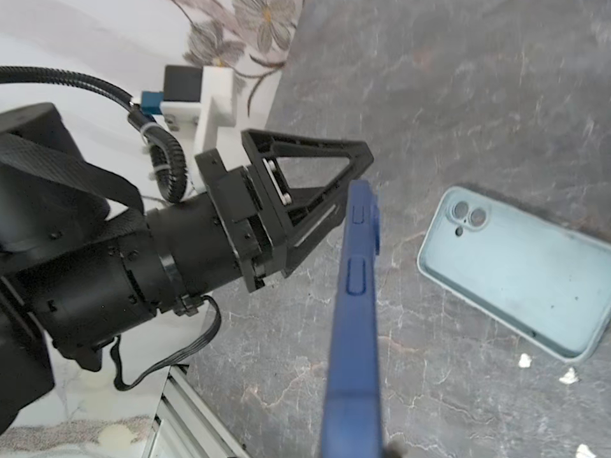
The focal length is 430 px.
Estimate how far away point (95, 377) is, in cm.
59.4
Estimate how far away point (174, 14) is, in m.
0.59
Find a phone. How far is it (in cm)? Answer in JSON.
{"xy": [535, 273], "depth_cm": 30.8}
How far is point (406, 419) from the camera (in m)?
0.35
